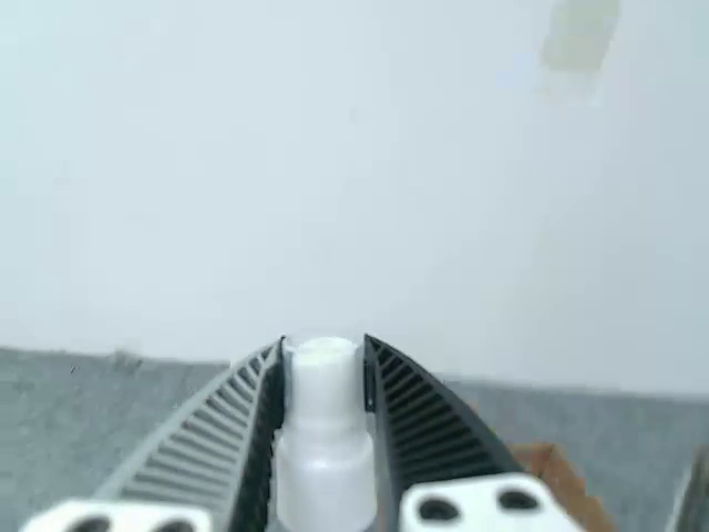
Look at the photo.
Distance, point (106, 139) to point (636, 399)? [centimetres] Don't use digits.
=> Sixty-nine centimetres
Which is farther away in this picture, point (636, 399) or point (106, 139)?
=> Point (636, 399)
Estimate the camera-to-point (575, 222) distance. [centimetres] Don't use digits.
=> Fifty-three centimetres
